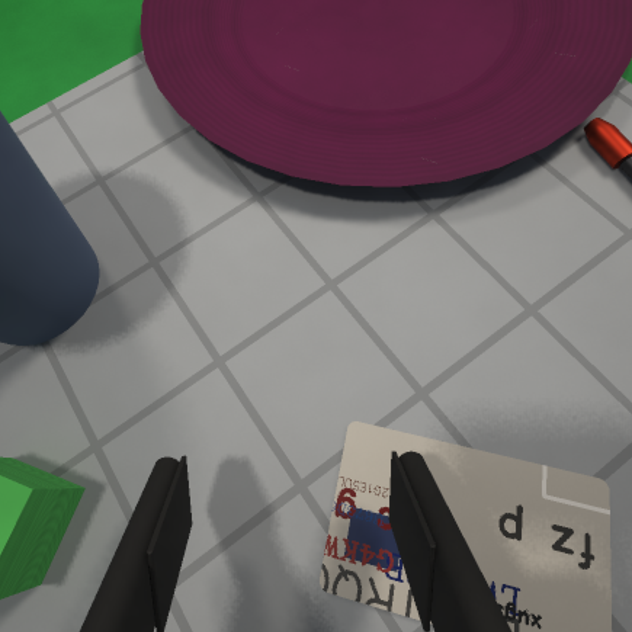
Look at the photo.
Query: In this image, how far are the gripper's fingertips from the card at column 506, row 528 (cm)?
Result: ~7.4 cm
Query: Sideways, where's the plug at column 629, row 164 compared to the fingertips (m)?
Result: Right: 0.140 m
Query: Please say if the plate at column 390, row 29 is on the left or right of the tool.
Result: Right
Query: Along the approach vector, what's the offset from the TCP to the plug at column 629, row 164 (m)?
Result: ~0.080 m
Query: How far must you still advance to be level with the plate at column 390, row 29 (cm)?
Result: ~14.5 cm
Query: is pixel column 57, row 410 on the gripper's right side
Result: Nope
